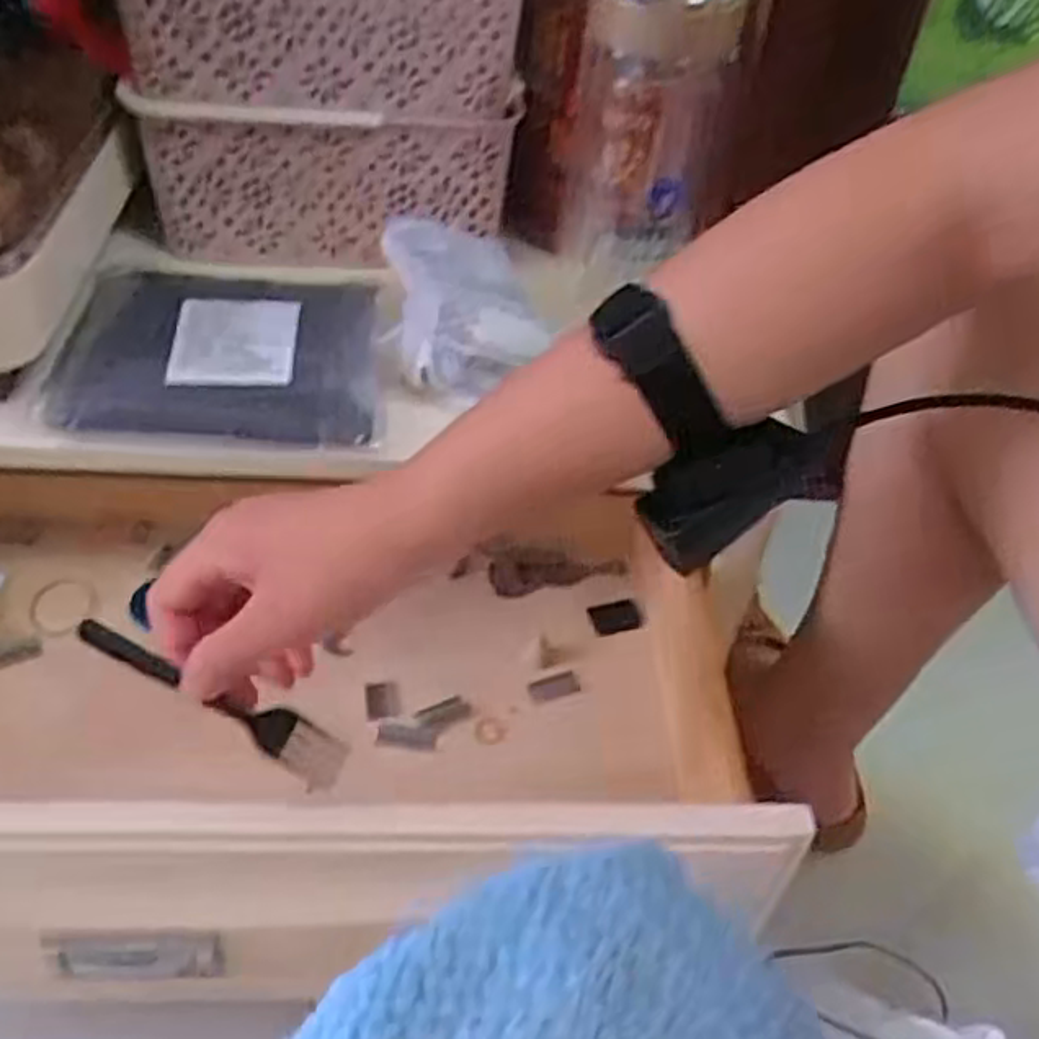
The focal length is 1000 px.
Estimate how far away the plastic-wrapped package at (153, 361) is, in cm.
52.4
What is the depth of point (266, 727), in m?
0.38
